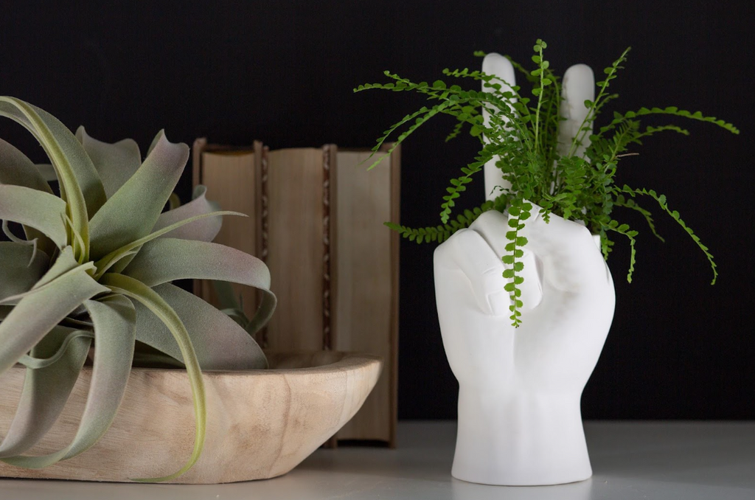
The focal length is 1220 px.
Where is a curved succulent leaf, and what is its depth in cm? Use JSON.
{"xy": [183, 346], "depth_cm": 68.7}
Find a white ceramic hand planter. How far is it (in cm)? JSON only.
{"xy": [546, 338], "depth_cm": 76.5}
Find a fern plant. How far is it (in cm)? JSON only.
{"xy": [538, 157], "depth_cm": 78.5}
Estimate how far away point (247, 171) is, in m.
0.885
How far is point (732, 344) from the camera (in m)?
0.971
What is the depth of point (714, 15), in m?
0.972
